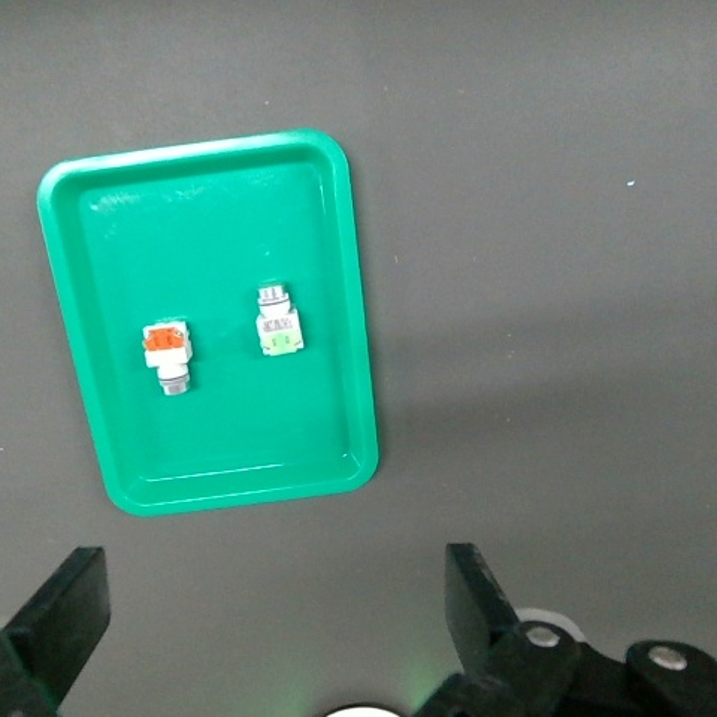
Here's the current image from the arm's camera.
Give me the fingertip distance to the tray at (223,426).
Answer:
approx. 41.2cm
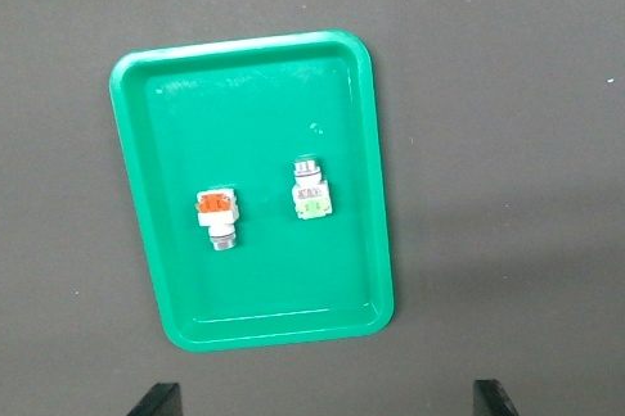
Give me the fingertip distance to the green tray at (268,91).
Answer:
approx. 42.4cm
